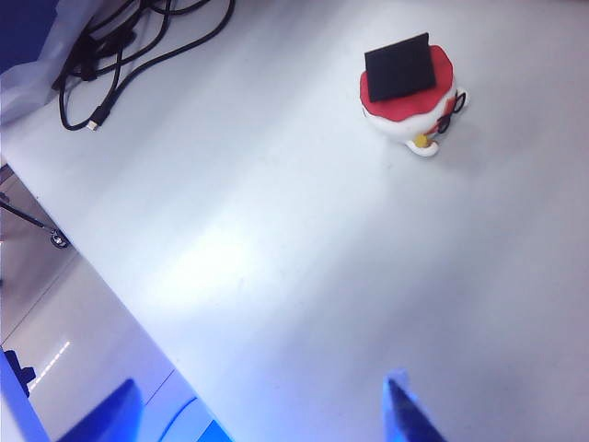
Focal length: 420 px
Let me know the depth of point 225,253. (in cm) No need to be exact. It's roughly 29 centimeters from the lens.
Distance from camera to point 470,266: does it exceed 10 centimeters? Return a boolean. True
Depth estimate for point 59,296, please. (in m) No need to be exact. Roughly 1.42 meters.
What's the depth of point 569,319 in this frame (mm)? It's about 201 millimeters away.
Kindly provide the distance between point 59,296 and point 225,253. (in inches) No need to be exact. Straight line: 54 inches.
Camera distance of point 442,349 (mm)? I'd estimate 217 millimeters.
